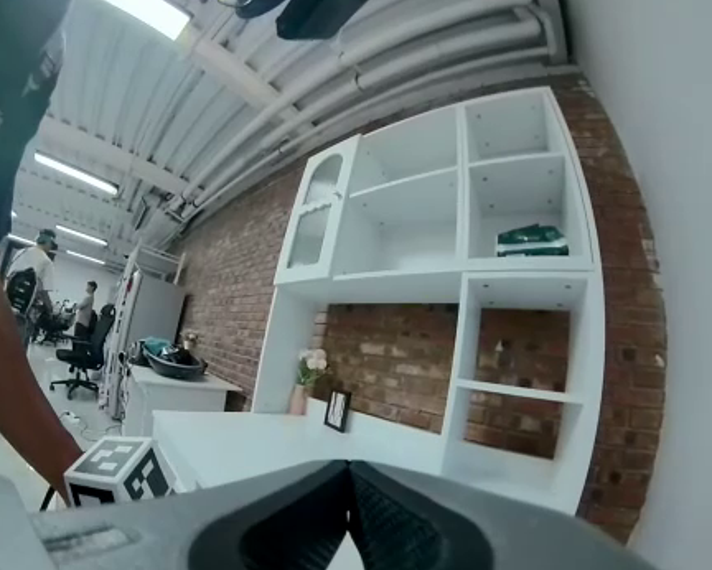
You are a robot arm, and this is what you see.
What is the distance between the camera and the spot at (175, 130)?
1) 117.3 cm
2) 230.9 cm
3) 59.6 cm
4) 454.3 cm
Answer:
2
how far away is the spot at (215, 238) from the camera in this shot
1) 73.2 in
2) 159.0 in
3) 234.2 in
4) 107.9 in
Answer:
4
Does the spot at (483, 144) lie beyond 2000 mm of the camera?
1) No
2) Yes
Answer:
1
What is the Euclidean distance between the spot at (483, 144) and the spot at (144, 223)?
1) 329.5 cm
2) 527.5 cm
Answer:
2
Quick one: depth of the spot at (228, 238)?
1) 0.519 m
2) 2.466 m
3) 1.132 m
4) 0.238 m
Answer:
2
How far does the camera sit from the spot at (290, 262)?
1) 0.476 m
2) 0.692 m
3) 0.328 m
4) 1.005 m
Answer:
4
